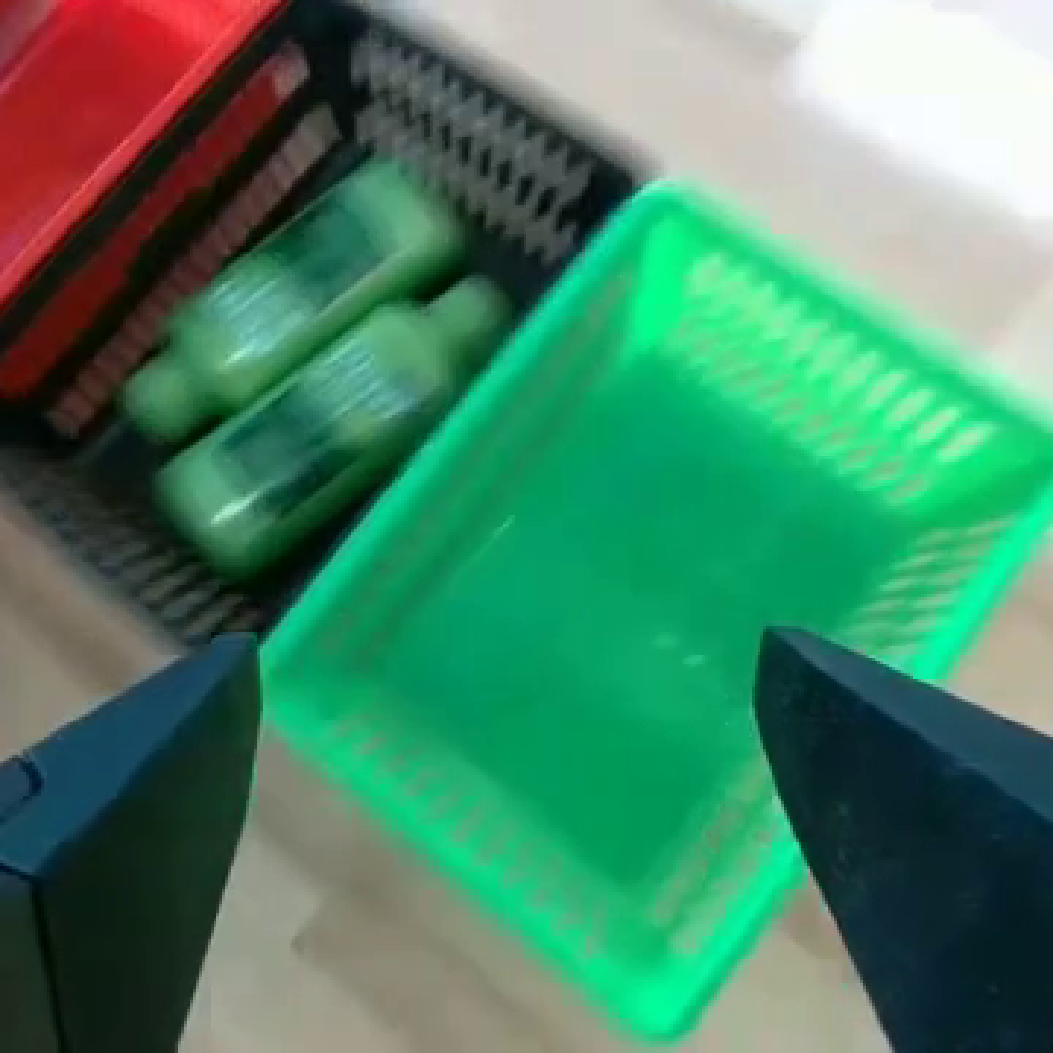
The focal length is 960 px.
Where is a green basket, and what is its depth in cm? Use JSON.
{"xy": [721, 466], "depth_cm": 25.8}
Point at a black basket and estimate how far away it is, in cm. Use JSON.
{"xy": [337, 92], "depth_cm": 27.0}
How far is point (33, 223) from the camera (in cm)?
29.8
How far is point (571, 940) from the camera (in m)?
0.19
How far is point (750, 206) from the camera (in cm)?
27.6
